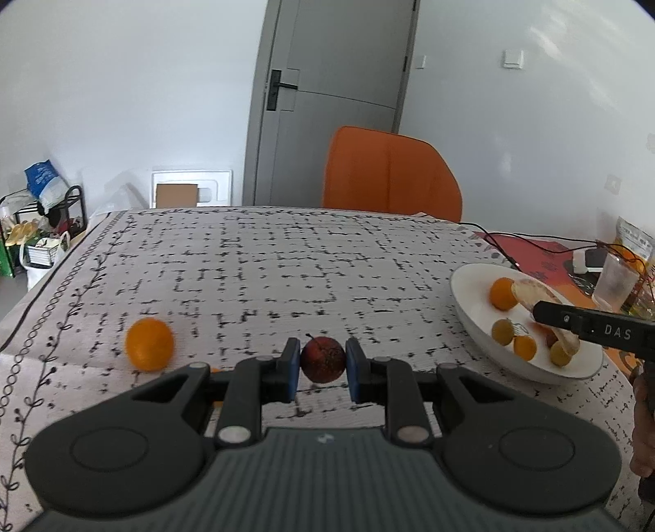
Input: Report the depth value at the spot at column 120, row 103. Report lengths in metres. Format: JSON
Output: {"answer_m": 1.172}
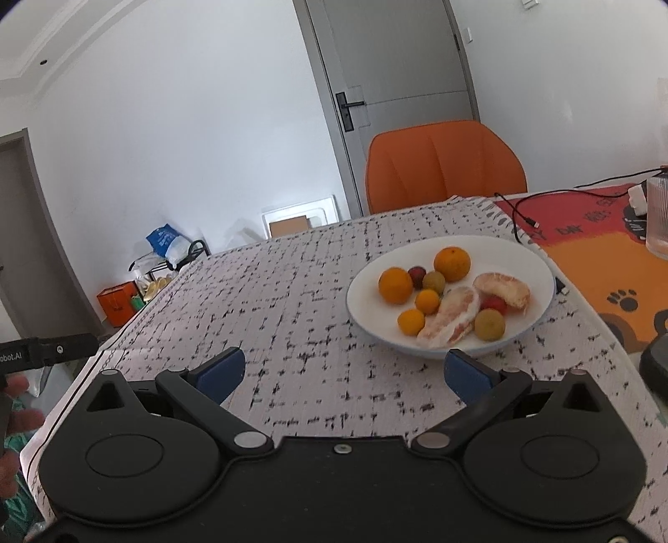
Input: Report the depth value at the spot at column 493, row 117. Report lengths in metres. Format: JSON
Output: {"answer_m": 1.350}
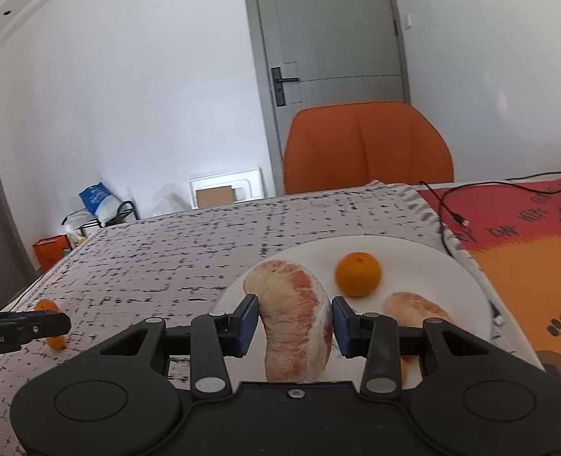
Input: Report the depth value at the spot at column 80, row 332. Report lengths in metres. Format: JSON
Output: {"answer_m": 0.265}
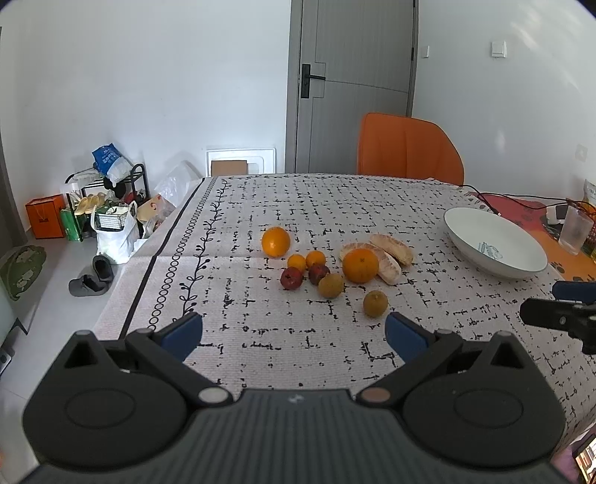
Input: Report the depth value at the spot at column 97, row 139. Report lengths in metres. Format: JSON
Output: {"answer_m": 1.520}
